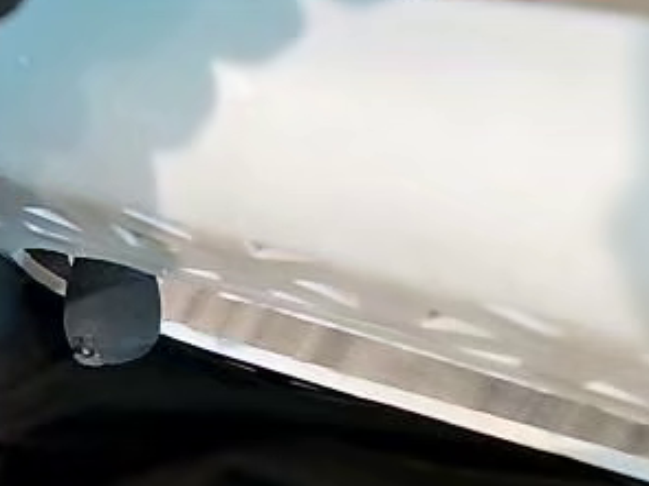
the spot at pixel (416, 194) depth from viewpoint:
74 mm.
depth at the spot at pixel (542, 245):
73 mm.
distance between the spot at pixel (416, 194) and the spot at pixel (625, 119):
18 mm.
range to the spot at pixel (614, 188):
71 mm.
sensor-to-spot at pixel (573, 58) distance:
70 mm.
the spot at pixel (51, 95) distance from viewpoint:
78 mm.
